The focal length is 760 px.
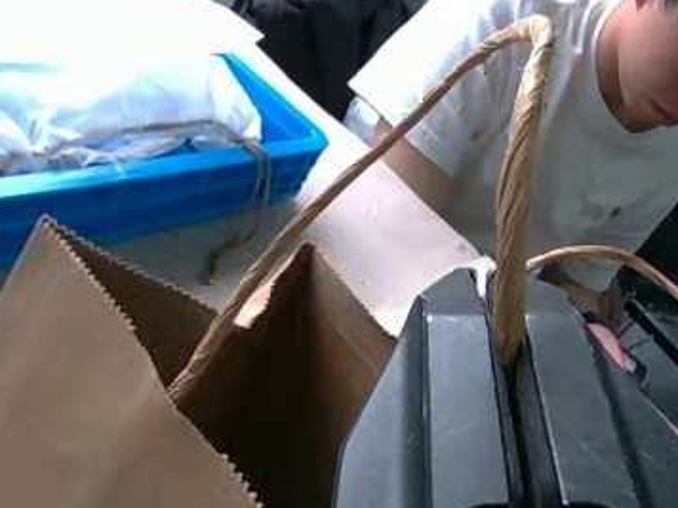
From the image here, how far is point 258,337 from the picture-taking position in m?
0.247

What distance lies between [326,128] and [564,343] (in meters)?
0.697

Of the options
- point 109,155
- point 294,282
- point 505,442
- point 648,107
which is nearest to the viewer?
point 505,442

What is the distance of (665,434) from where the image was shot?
0.065 meters

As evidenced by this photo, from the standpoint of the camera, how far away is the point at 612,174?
871 millimetres

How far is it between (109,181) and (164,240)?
8.5cm

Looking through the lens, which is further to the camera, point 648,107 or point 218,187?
point 648,107

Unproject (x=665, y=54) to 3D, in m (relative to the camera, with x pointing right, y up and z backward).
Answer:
(0.312, 0.192, -0.690)

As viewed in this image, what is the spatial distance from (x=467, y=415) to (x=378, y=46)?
969mm

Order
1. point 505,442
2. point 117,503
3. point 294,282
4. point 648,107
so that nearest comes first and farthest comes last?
point 505,442 < point 117,503 < point 294,282 < point 648,107

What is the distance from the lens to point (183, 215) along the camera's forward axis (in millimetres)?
484

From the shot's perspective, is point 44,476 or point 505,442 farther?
point 44,476

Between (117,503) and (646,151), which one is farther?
(646,151)

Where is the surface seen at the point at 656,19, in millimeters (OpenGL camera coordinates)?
(307, 228, -700)

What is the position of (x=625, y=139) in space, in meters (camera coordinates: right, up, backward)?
(0.332, 0.133, -0.842)

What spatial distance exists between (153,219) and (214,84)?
0.095m

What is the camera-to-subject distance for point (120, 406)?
0.504ft

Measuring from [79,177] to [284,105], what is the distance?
22.1cm

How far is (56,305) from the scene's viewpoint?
16.5cm

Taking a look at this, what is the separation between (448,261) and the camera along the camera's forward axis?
2.205ft

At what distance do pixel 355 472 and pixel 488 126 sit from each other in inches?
32.24

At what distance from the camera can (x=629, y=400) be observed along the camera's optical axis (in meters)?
0.068

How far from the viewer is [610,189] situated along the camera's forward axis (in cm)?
88.1
